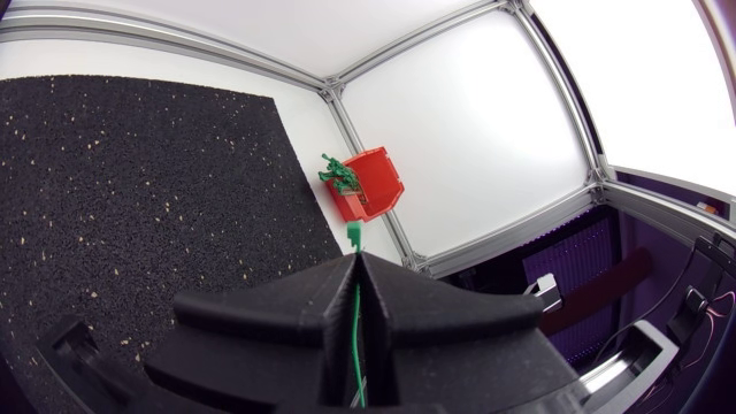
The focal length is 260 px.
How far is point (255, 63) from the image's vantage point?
506 millimetres

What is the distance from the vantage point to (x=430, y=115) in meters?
0.797

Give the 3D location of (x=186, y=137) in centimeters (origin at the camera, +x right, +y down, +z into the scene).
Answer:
(-23.4, -6.9, 29.9)

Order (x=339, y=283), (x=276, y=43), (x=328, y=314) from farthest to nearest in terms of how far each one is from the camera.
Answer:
(x=276, y=43) → (x=339, y=283) → (x=328, y=314)

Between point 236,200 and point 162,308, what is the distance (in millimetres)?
191

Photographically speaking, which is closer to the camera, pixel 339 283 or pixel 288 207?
pixel 339 283

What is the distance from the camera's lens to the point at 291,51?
59.7 cm

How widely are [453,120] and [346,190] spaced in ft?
1.510

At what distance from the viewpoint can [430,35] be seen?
28.64 inches

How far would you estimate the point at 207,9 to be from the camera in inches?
12.72

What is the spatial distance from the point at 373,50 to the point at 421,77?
0.184 meters

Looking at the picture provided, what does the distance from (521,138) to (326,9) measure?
683 mm

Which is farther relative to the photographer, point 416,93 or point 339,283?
point 416,93

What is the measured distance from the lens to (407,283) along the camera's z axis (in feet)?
0.205

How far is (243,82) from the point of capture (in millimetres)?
484

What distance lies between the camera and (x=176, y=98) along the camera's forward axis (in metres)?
0.298

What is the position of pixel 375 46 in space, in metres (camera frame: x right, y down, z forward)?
(0.060, -0.461, 0.764)
